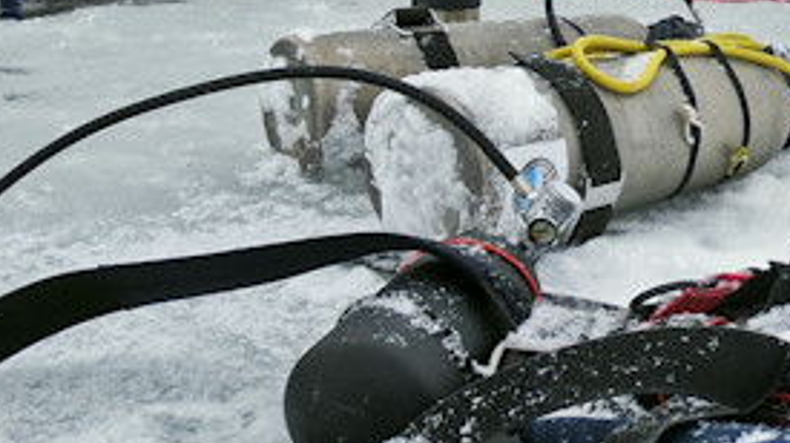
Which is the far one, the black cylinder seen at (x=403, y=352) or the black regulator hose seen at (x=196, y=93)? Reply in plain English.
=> For the black cylinder seen at (x=403, y=352) versus the black regulator hose seen at (x=196, y=93), the deeper object is the black regulator hose.
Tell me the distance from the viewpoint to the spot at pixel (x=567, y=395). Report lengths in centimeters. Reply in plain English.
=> The spot at pixel (x=567, y=395) sits 84.3 cm from the camera.
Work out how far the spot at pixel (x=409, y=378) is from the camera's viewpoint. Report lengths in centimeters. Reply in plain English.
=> The spot at pixel (x=409, y=378) lies at roughly 88.9 cm from the camera.
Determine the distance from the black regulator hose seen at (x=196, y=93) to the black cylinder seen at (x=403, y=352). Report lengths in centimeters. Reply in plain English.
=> From the black regulator hose seen at (x=196, y=93) to the black cylinder seen at (x=403, y=352) it is 41.0 cm.
